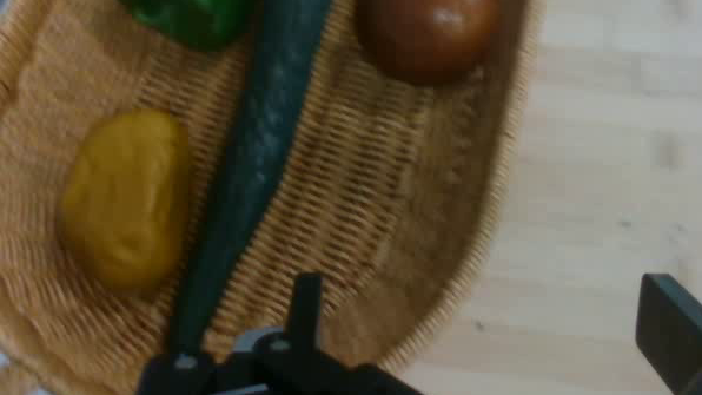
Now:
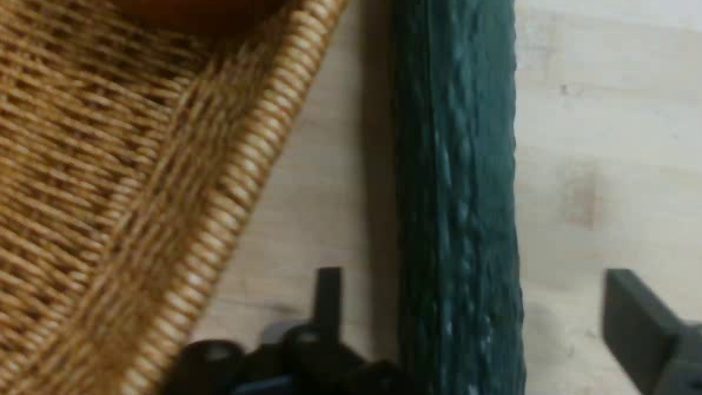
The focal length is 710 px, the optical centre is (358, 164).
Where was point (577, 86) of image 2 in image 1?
[654, 91]
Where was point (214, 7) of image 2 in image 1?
[453, 61]
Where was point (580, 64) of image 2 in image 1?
[653, 79]
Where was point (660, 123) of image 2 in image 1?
out of view
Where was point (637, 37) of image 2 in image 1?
[685, 60]
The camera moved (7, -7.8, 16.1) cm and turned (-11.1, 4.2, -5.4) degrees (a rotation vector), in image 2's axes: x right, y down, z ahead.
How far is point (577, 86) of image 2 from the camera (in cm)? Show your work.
Match in image 1: (654, 91)
Lens distortion: small
Corrected for the turn = (654, 91) rotated by (11.1, -4.2, 5.4) degrees = (616, -22)
Parallax in y = -22 - 86 = -108 px
Pixels from centre = -22 - 164 = -186 px
Depth = (focal length * move down - pixels from centre * move ahead) / parallax = (710 * (-7.8) - (-186) * 16.1) / (-108) = (-5538 - (-2994.6)) / (-108) = -2543.4 / (-108) = 23.6 cm
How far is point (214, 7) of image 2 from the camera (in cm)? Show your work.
Match in image 1: (453, 61)
Lens distortion: small
Corrected for the turn = (453, 61) rotated by (11.1, -4.2, 5.4) degrees = (420, -76)
Parallax in x = 420 - 214 = 206 px
Pixels from centre = 420 - 358 = 62 px
Depth = (focal length * move right - pixels from centre * move ahead) / parallax = (710 * 7 - 62 * 16.1) / 206 = (4970 - 998.2) / 206 = 3971.8 / 206 = 19.3 cm
